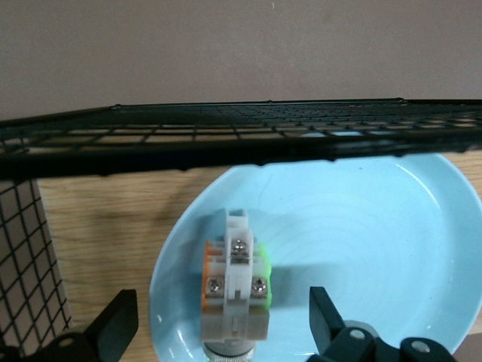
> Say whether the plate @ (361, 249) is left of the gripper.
no
